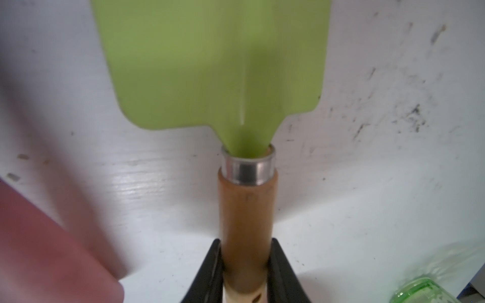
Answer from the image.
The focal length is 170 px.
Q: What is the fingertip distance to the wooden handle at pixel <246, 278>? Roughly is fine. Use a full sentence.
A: From the end effector fingertips to the wooden handle at pixel <246, 278> it is 2 centimetres.
